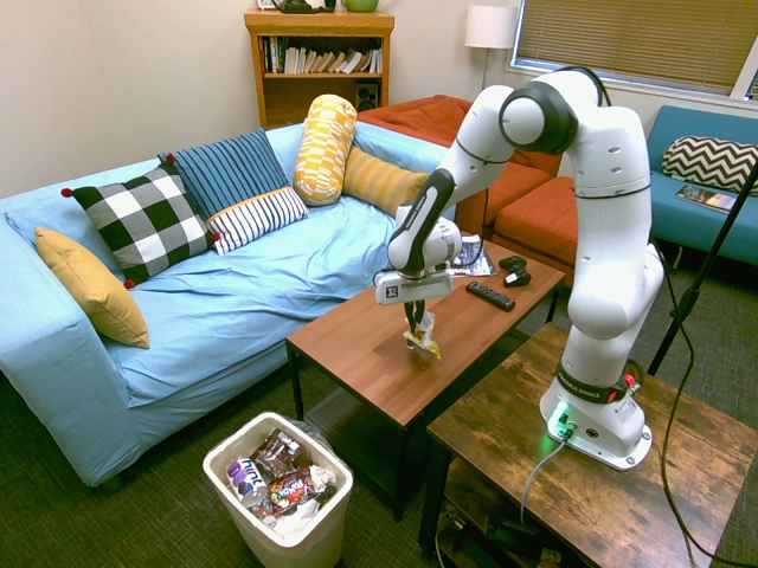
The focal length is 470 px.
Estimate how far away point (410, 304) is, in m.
1.206
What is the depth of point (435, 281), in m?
1.191
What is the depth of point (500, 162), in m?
0.858
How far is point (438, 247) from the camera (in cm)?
101.6
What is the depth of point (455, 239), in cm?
104.4
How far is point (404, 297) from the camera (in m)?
1.185
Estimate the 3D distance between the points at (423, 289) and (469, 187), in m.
0.363
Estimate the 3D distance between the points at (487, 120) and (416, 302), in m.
0.528
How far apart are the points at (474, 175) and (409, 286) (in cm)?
38.3
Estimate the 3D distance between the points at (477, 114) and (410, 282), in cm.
46.1
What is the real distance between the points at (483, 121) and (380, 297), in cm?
50.8
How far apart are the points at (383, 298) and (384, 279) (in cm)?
5.1
